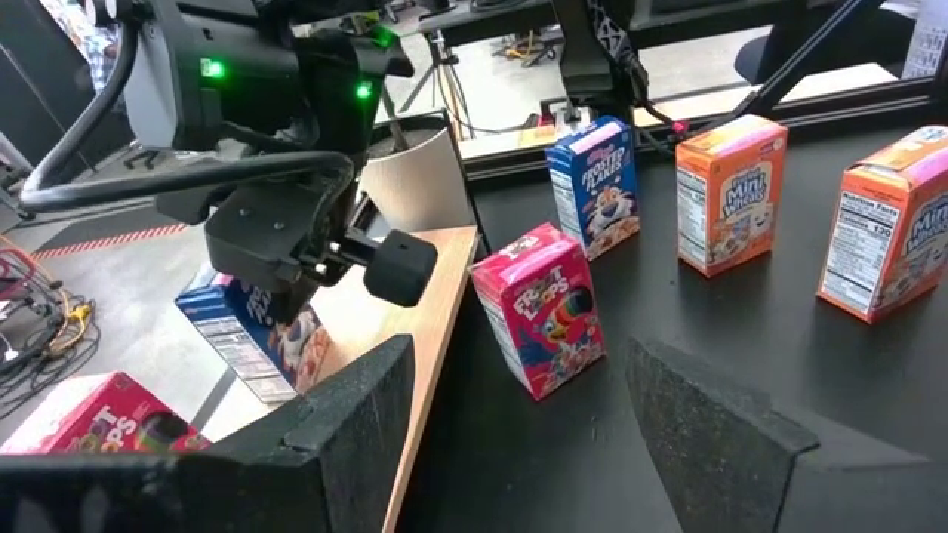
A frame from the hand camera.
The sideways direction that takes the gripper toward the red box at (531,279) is right.
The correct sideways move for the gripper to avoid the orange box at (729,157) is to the left.
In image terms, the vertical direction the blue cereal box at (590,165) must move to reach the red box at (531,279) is down.
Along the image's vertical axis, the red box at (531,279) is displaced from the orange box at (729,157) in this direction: down.
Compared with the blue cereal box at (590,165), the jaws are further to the left in the image.
